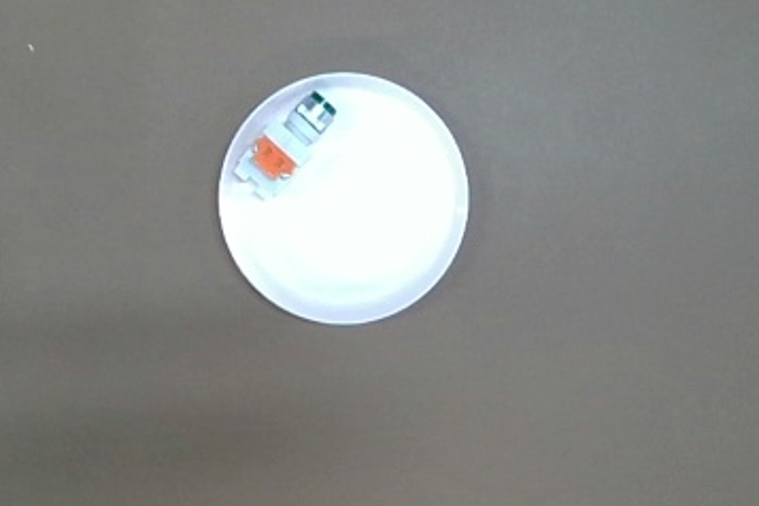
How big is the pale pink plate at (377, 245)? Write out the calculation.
Physical size ≈ 18.7 cm
Edge pixels: (343, 73), (343, 326)
Size in the image = 326 - 73 = 253 px
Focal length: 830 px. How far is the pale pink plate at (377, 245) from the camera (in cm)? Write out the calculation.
Distance from the camera = focal length × physical size / size in the image = 830 × 18.7 / 253 = 61.3 cm
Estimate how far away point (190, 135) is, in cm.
61.8
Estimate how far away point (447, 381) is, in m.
0.645
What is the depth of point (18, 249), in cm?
62.7
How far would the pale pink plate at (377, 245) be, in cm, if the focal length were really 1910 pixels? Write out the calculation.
Distance from the camera = focal length × physical size / size in the image = 1910 × 18.7 / 253 = 141.2 cm
